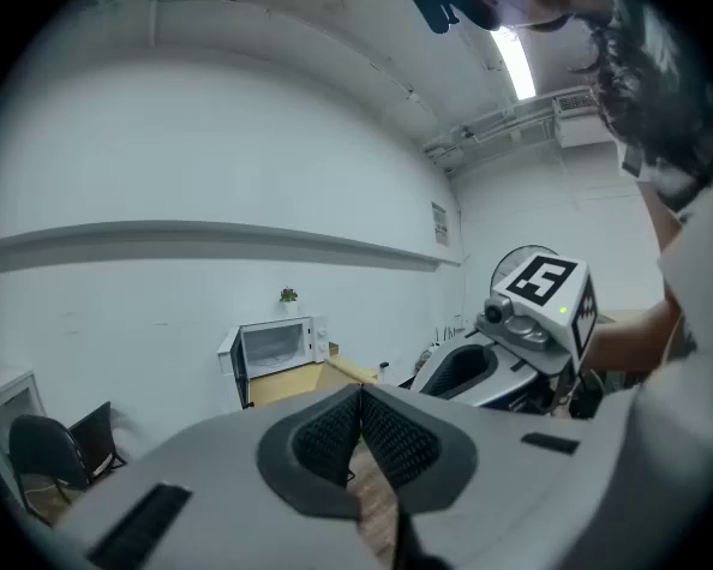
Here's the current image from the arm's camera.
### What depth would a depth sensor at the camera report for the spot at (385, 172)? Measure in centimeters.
~166 centimeters.

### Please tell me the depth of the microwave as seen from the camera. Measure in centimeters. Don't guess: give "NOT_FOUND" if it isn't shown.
~102 centimeters.

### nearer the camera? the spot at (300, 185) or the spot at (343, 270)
The spot at (300, 185).

